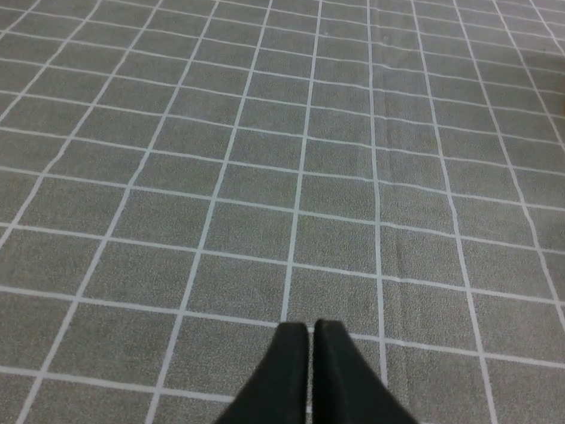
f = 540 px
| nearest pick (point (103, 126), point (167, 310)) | Point (167, 310). |
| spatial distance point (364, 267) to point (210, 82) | 202 mm. |
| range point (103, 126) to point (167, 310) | 157 mm. |
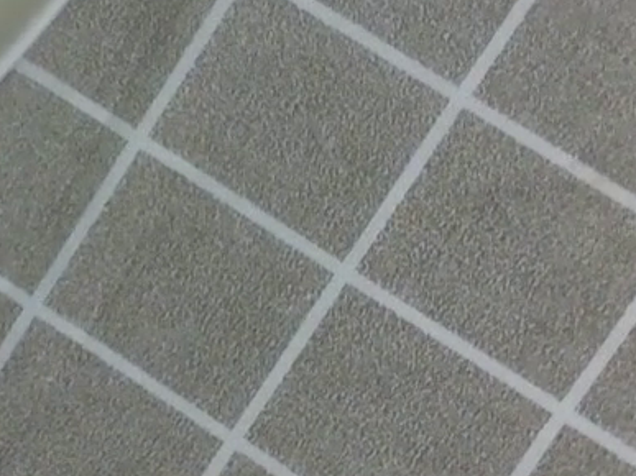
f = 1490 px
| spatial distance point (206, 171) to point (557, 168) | 68 mm. |
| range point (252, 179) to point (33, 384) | 61 mm. |
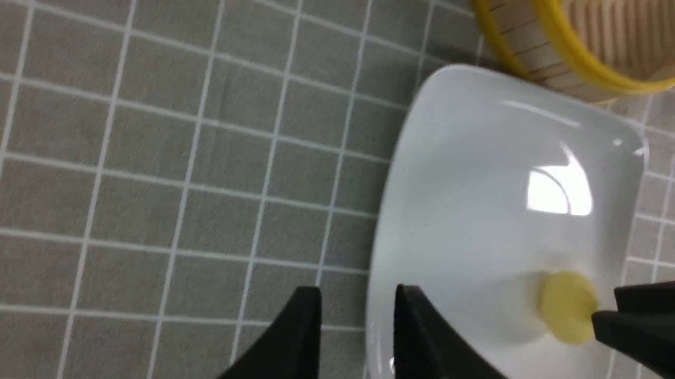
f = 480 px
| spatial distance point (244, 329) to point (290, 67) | 175 mm. |
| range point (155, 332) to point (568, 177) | 336 mm. |
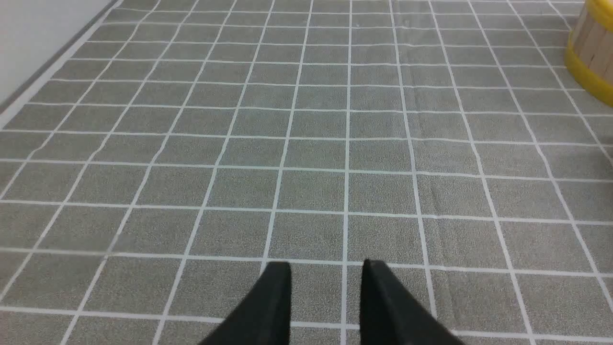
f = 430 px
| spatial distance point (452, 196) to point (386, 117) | 99 mm. |
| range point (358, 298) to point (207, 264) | 92 mm. |
